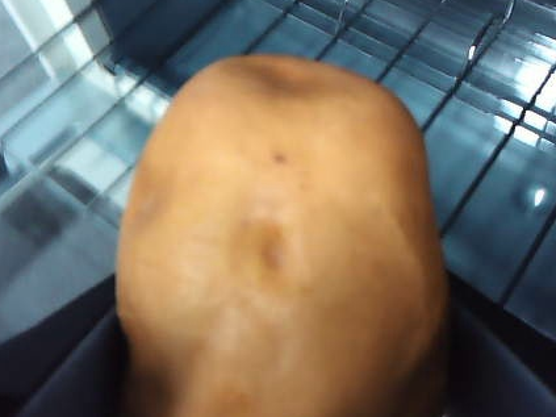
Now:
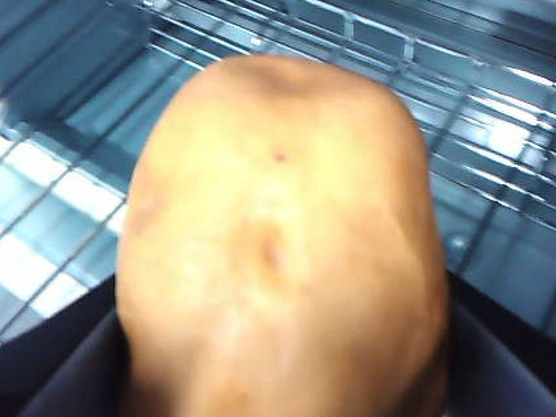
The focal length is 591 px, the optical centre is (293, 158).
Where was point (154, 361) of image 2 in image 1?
moved
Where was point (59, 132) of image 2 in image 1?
[159, 73]
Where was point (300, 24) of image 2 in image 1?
out of view
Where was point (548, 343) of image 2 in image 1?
on the gripper
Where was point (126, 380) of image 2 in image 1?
on the gripper
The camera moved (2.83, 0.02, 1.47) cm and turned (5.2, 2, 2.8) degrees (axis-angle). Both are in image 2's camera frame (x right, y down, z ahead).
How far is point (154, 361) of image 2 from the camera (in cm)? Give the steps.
In image 1: it moved, so can't triangulate
Estimated depth ≈ 8.6 cm
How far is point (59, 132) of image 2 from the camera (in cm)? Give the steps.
In image 1: (159, 73)
Lens distortion: small
Without the rotation = (159, 73) rotated by (-5.2, -2, -2.8) degrees = (136, 134)
Disparity in x = 136 - 59 = 77 px
Pixels from centre = 136 - 293 = -157 px
Depth = (focal length · move right - pixels from centre · move ahead) / disparity = (591 · 2.83 - (-157) · 1.47) / 77 = (1672.53 - (-230.79)) / 77 = 1903.32 / 77 = 24.7 cm
